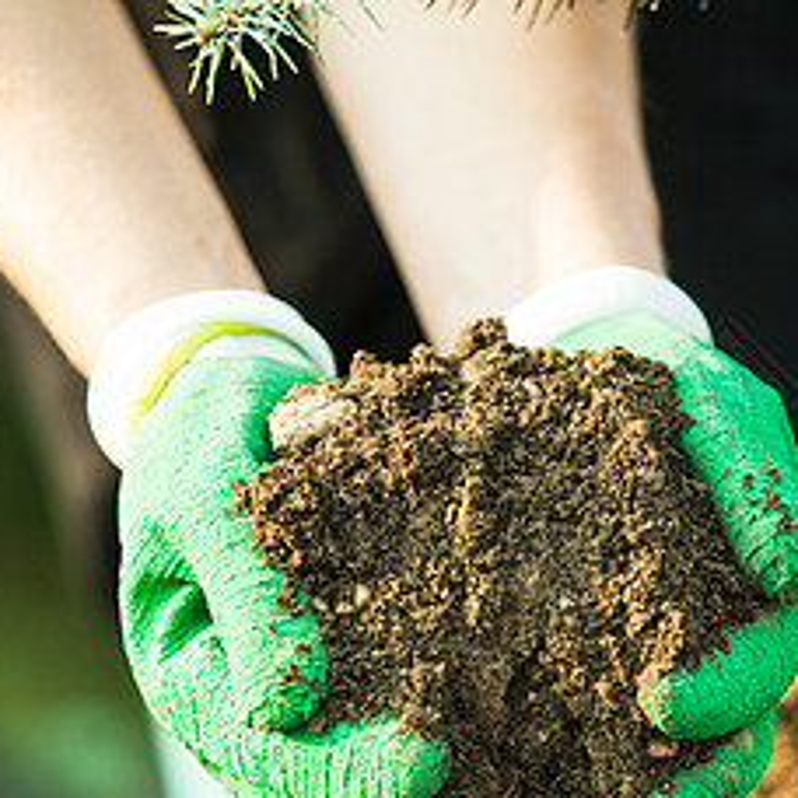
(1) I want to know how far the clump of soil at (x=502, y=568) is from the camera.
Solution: 57.6 cm.
